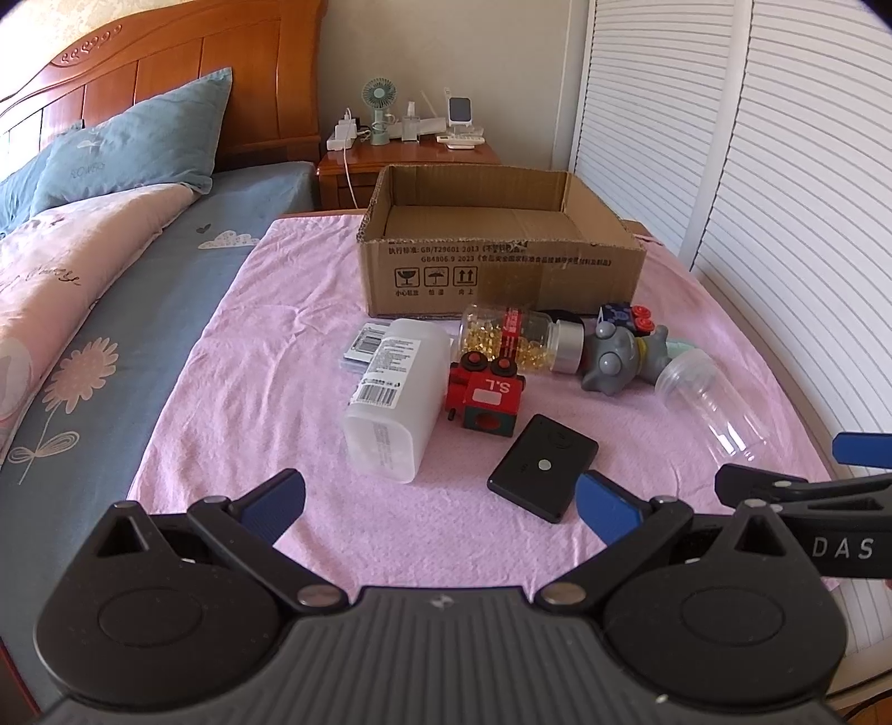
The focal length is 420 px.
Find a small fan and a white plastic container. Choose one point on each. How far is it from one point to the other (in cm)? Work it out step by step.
Small fan: pixel (379, 94), depth ≈ 96.8 cm
White plastic container: pixel (394, 406), depth ≈ 21.2 cm
Gap across the image ≈ 81.9 cm
Depth gap = 96.8 - 21.2 = 75.6 cm
Total distance = sqrt(gap across the image^2 + depth gap^2) = sqrt(81.9^2 + 75.6^2) = 111.5 cm
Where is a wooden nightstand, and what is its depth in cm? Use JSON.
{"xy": [367, 159], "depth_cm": 93.9}
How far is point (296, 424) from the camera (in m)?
0.278
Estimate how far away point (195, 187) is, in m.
0.803
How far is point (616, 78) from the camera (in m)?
0.865
